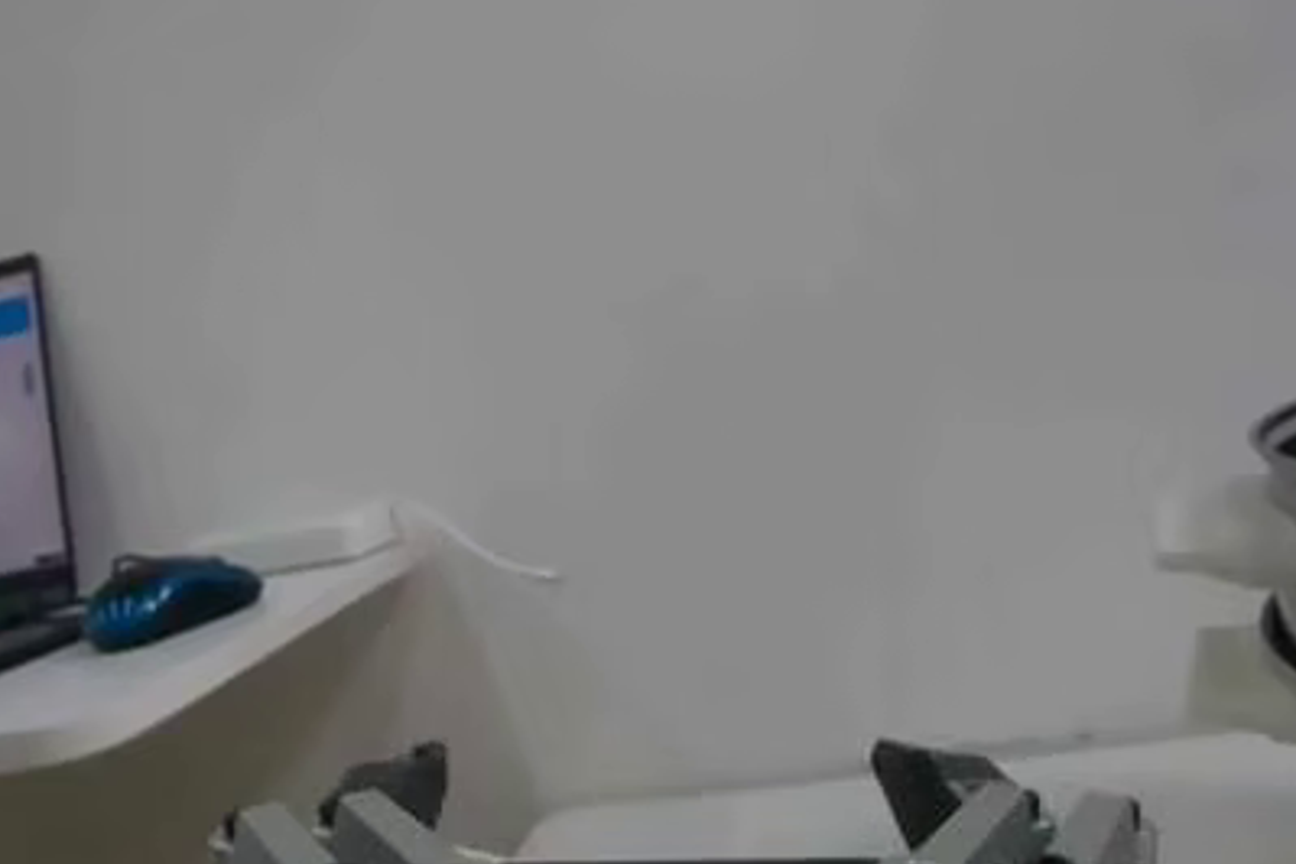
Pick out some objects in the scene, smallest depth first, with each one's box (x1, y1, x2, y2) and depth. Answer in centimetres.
- blue computer mouse: [84, 555, 263, 653]; 51.9 cm
- white power strip: [195, 503, 400, 575]; 64.8 cm

